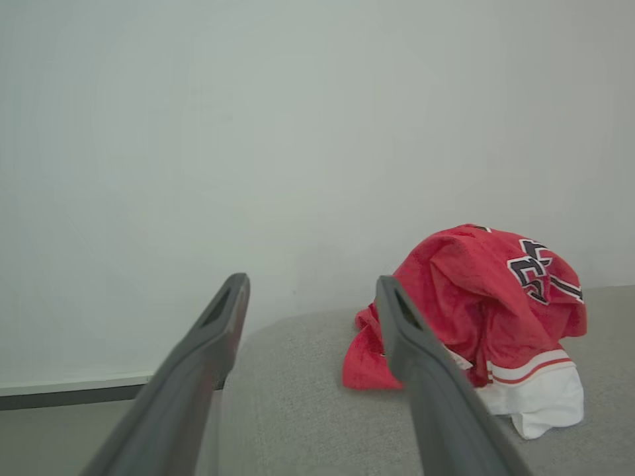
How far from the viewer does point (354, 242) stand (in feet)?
2.323

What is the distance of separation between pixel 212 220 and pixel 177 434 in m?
0.591

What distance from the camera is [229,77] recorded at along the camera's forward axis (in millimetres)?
553

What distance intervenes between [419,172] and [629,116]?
0.568 metres

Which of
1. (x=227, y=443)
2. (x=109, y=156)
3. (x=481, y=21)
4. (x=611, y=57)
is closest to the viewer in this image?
(x=227, y=443)

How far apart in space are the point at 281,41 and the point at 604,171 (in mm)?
837

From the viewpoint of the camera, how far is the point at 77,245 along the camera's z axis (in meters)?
0.576

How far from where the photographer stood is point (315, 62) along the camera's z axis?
0.575 m

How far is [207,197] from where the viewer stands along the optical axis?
605 millimetres

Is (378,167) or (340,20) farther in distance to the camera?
(378,167)

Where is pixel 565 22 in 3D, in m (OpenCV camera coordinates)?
(0.492, -0.431, 0.650)

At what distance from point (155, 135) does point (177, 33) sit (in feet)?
0.520

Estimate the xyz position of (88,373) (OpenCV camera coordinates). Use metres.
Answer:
(-0.491, 0.290, 0.660)

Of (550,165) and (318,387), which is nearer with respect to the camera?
(318,387)

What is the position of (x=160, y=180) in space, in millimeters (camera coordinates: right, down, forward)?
(-277, -101, 576)

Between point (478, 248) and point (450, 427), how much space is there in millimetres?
234

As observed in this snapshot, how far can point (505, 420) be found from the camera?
0.279 metres

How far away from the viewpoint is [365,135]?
25.08 inches

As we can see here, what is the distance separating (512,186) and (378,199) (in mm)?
333

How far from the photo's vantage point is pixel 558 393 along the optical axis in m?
0.273

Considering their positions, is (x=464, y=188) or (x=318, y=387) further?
(x=464, y=188)

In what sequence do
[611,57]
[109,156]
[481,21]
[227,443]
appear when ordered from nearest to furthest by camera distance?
[227,443], [109,156], [481,21], [611,57]

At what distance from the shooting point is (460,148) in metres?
0.691
